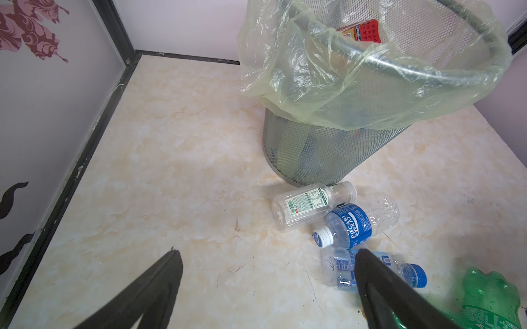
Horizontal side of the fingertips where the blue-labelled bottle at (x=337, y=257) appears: right
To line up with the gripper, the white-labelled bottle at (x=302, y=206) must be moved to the left in this image.
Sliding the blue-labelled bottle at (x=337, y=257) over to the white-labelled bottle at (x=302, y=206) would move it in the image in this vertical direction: up.
